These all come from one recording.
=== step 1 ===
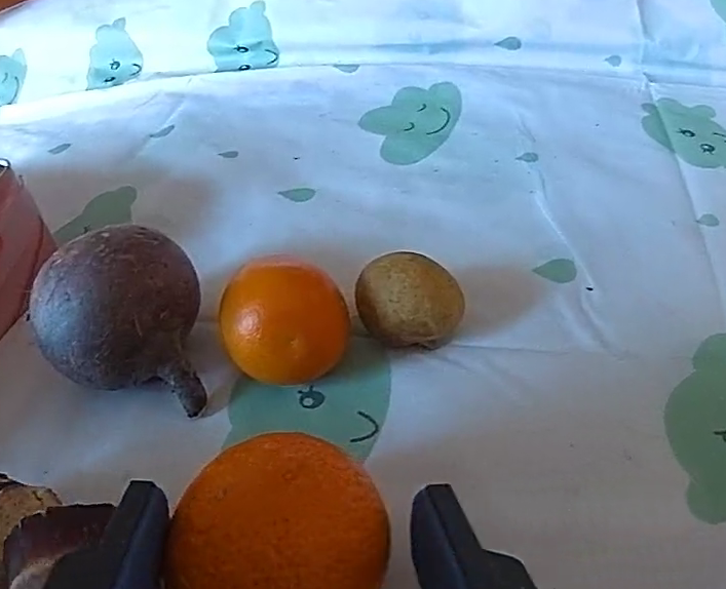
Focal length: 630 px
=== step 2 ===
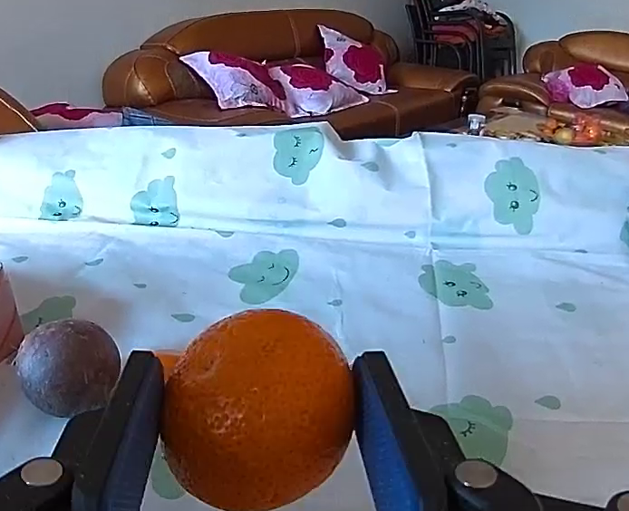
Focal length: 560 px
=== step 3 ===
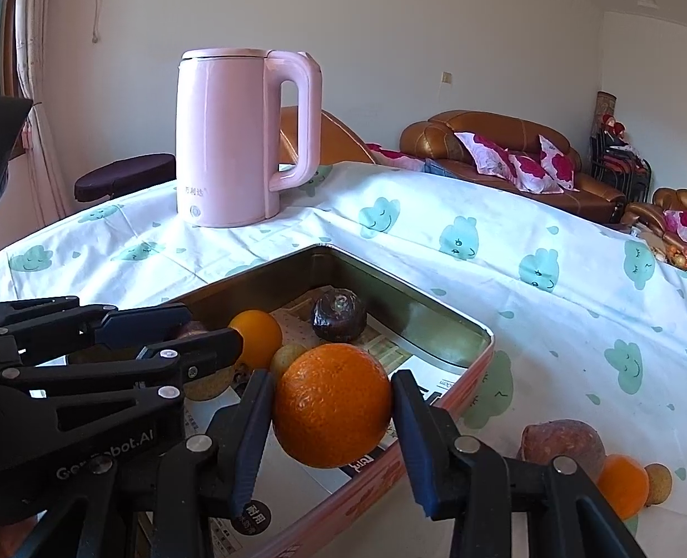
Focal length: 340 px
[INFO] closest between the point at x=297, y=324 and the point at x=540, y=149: The point at x=297, y=324.
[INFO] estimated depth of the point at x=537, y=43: 91.5 inches.
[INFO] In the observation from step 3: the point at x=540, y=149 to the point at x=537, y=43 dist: 46.7 inches.
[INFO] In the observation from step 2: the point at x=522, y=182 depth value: 16.3 inches.
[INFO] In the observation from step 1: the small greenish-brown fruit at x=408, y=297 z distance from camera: 6.5 inches.
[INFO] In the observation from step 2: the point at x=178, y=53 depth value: 95.8 inches.
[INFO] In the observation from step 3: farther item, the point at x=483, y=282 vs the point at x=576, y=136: The point at x=576, y=136.
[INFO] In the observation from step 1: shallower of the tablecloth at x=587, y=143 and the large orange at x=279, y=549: The large orange.
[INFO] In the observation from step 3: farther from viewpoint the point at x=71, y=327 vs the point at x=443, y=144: The point at x=443, y=144.
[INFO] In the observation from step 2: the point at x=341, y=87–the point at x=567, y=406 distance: 103.5 inches.
